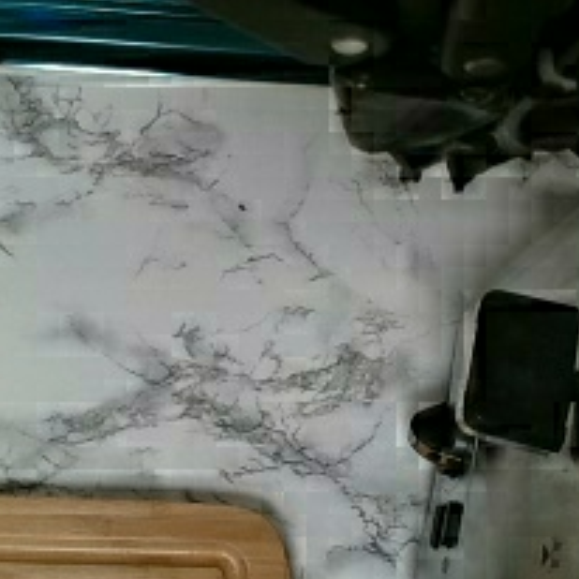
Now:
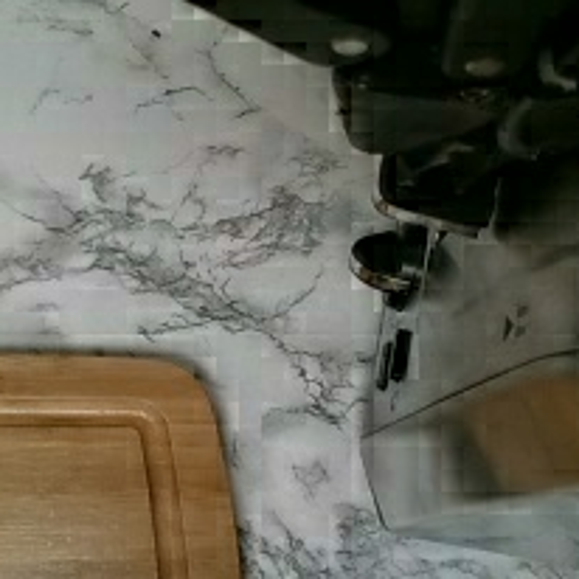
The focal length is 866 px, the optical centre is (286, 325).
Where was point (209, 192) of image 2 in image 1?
[284, 349]
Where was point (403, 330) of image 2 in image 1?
[454, 501]
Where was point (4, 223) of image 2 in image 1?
[109, 376]
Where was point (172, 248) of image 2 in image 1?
[251, 399]
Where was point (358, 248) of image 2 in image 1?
[415, 424]
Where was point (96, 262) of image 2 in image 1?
[186, 411]
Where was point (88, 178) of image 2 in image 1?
[181, 336]
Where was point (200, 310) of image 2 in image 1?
[274, 455]
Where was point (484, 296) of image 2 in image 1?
[528, 517]
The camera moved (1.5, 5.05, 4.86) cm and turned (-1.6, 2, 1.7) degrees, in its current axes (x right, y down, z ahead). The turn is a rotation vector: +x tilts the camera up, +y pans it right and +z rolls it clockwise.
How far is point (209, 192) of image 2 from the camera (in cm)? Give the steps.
In image 1: (284, 349)
Lens distortion: small
Without the rotation = (284, 349) rotated by (1.6, -2, -1.7) degrees = (254, 325)
Parallax in y = 325 − 192 = 133 px
Pixels from centre = 325 − 325 = 0 px
Depth = (focal length × move down − pixels from centre × move ahead) ÷ parallax = (866 × 5.05 − 0 × 4.86) ÷ 133 = (4373.3 − 0) ÷ 133 = 4373.3 ÷ 133 = 32.9 cm
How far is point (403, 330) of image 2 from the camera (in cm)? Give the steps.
In image 1: (454, 501)
Lens distortion: small
Without the rotation = (454, 501) rotated by (1.6, -2, -1.7) degrees = (427, 470)
Parallax in y = 470 − 330 = 140 px
Pixels from centre = 470 − 325 = 145 px
Depth = (focal length × move down − pixels from centre × move ahead) ÷ parallax = (866 × 5.05 − 145 × 4.86) ÷ 140 = (4373.3 − 704.7) ÷ 140 = 3668.6 ÷ 140 = 26.2 cm
